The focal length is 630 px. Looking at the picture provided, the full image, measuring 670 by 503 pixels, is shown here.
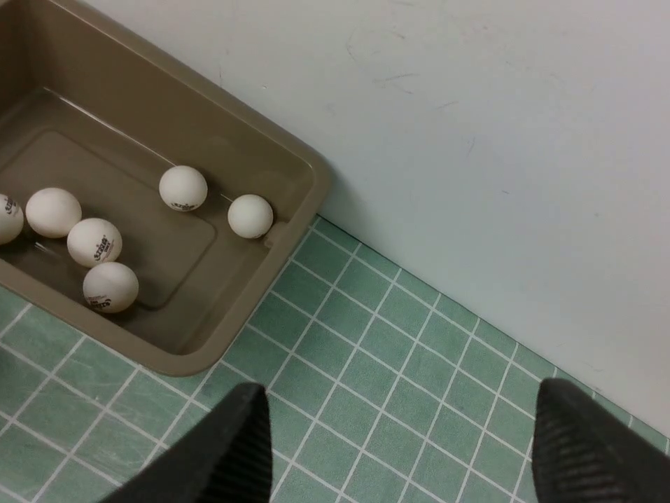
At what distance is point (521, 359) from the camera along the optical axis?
633 millimetres

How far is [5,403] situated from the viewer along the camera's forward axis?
47.7cm

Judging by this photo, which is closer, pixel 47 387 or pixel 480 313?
pixel 47 387

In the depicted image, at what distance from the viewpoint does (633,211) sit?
438 millimetres

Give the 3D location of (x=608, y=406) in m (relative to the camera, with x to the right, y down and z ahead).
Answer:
(0.283, 0.161, 0.639)

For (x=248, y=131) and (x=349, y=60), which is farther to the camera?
(x=248, y=131)

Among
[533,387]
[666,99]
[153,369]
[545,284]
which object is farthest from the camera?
[533,387]

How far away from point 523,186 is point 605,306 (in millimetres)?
144

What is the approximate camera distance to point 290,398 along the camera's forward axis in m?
0.542

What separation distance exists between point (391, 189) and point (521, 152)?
0.136 meters

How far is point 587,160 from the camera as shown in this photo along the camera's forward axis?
425mm

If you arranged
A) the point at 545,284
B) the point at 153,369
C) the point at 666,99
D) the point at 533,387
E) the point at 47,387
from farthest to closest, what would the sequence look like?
the point at 533,387 > the point at 545,284 > the point at 47,387 > the point at 153,369 > the point at 666,99

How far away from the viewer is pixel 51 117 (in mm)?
587

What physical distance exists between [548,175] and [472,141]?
60mm

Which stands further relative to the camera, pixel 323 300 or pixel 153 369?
pixel 323 300

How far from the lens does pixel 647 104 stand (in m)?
0.372

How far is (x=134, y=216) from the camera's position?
56.8cm

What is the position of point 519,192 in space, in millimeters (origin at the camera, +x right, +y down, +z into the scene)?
(142, -46, 480)

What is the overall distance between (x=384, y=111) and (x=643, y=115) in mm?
187

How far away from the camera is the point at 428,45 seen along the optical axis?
1.379 feet

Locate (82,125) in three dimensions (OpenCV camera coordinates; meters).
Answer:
(-0.224, -0.112, 0.592)

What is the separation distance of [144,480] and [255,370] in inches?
18.41

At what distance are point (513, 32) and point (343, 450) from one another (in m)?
0.352
